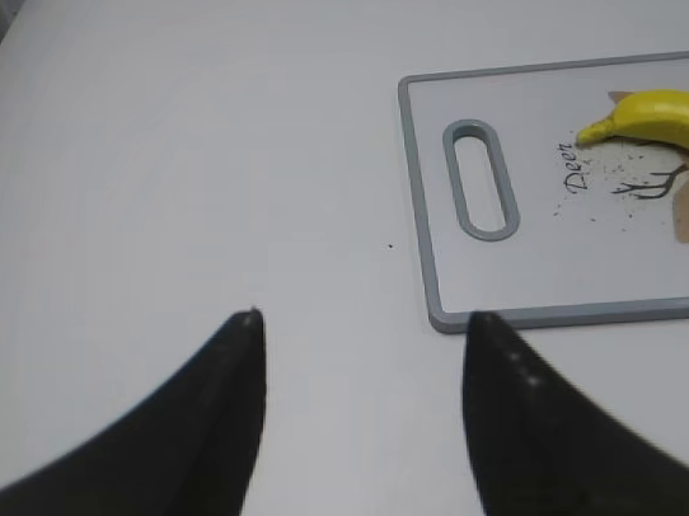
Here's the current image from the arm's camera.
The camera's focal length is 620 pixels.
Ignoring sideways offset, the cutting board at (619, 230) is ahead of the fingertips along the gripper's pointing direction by 0.26 m.
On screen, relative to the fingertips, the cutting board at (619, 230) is higher.
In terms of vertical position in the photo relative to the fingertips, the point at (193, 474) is further down.
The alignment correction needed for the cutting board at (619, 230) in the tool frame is 0.17 m right and 0.09 m down.
